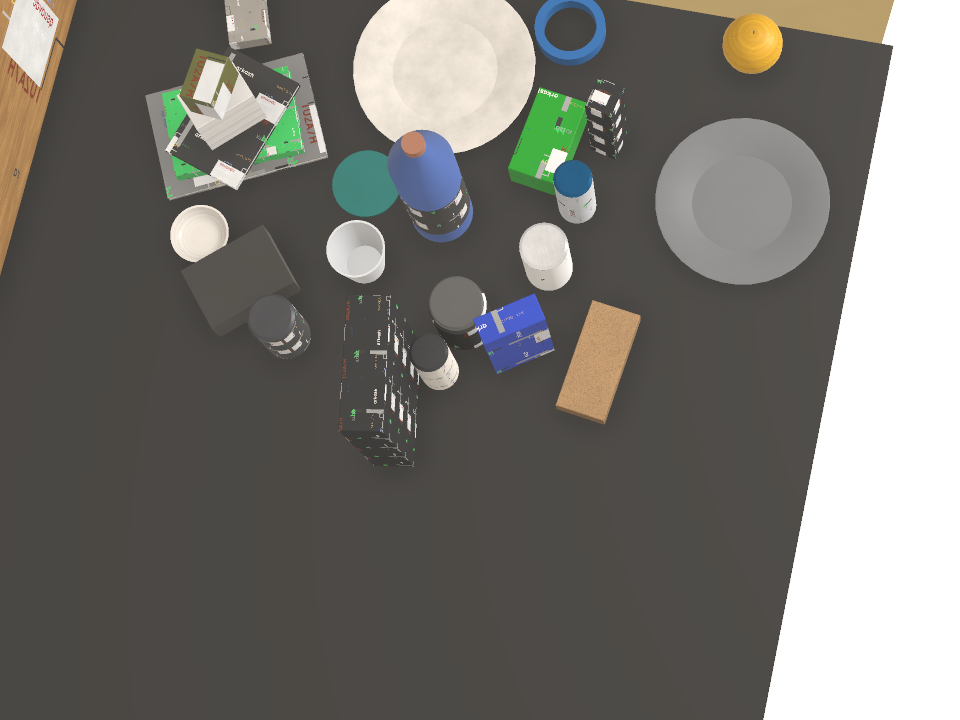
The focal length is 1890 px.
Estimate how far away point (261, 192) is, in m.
2.713
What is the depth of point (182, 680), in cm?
257.9
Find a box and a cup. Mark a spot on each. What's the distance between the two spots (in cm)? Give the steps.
Box: pixel (514, 333), depth ≈ 244.4 cm
Cup: pixel (357, 251), depth ≈ 267.6 cm
Offset across the image ≈ 24.9 cm
Depth offset = 267.6 − 244.4 = 23.2 cm
Straight-line distance = √(offset across the image² + depth offset²) = √(24.9² + 23.2²) = 34.0 cm
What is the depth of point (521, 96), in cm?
268.7
